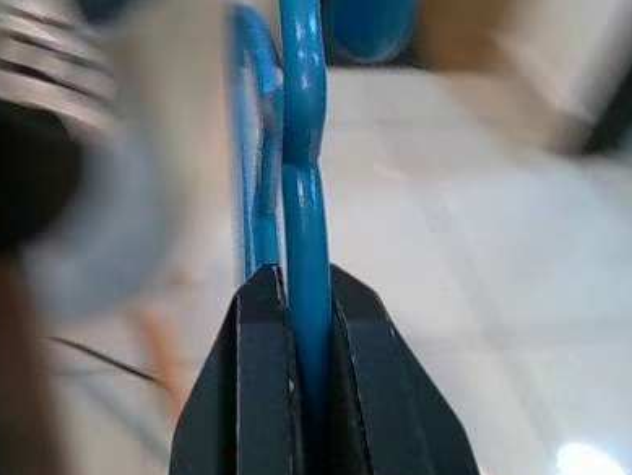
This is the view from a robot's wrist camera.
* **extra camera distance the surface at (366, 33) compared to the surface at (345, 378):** 2.1 centimetres
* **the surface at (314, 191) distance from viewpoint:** 8.8 centimetres
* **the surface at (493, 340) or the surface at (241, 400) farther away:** the surface at (493, 340)
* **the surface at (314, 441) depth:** 8.0 centimetres
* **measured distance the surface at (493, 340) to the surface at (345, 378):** 101.7 centimetres
